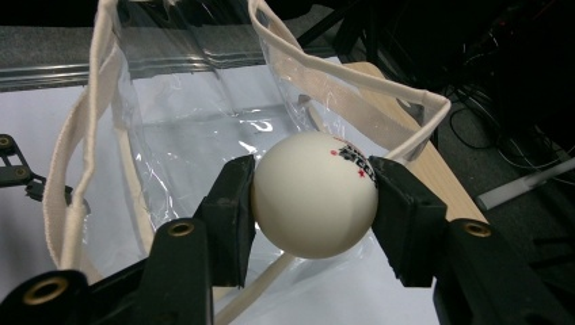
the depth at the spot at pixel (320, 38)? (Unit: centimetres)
152.0 cm
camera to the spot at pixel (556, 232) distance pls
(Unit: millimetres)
1307 mm
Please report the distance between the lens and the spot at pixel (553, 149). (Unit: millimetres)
1504 mm
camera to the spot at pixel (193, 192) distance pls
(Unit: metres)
0.316 m
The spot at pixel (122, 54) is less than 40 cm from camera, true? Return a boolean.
true
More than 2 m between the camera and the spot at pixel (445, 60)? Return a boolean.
false
